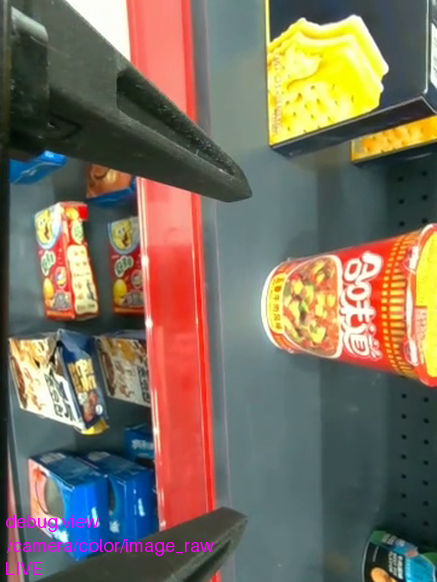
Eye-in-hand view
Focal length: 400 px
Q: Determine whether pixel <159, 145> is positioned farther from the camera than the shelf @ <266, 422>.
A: Nope
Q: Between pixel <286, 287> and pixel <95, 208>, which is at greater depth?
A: pixel <95, 208>
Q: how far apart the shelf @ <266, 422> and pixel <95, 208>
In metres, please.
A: 0.462
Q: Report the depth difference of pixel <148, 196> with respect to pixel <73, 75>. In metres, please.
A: 0.177
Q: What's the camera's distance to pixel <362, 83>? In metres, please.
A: 0.240
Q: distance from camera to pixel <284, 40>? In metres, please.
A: 0.274
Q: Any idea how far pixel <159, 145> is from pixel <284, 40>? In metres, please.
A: 0.233
